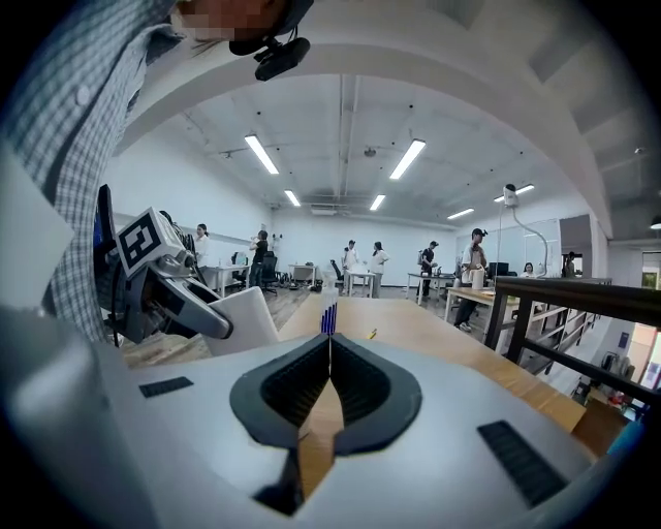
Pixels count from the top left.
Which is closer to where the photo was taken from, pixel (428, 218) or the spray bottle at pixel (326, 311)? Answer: The spray bottle at pixel (326, 311), by the look of it.
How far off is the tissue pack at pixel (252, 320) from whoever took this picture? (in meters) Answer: That's 0.175 m.
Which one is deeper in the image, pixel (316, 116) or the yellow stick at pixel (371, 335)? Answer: That's pixel (316, 116).
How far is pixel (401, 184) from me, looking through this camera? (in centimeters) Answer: Around 419.6 cm.
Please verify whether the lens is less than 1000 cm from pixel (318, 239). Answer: yes
